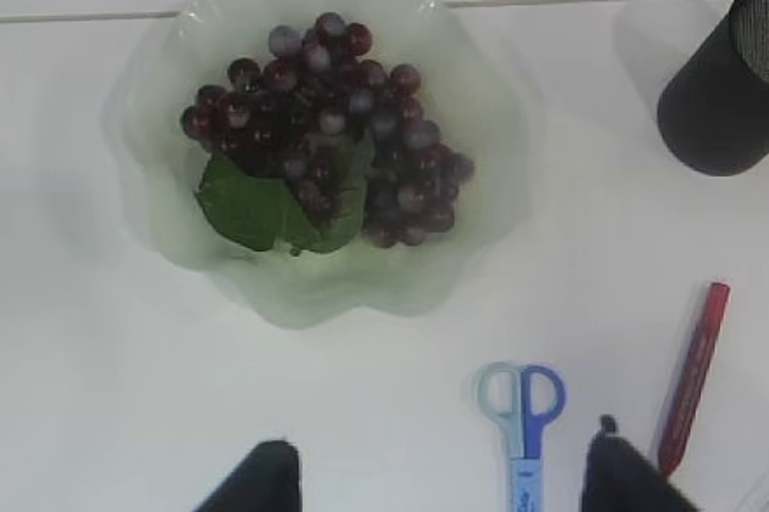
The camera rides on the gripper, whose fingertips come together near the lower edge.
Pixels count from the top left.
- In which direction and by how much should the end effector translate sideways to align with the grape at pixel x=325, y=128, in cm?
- Looks like 6.3 centimetres to the left.
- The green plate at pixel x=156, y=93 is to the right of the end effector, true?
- no
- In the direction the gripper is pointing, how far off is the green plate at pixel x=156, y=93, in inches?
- The green plate at pixel x=156, y=93: 14.7 inches.
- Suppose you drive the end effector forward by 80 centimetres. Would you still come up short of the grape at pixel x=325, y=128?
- no
